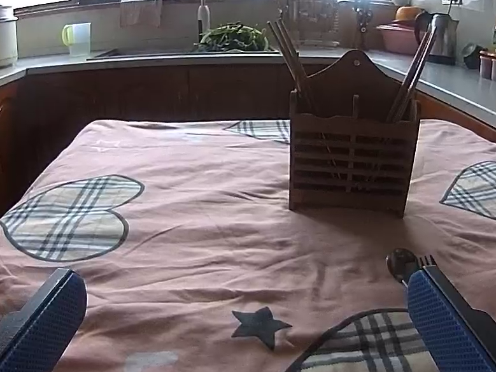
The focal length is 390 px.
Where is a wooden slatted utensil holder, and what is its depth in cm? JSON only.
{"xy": [354, 147], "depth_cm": 42.6}
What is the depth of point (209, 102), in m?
1.559
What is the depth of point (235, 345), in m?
0.260
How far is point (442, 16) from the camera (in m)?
1.470
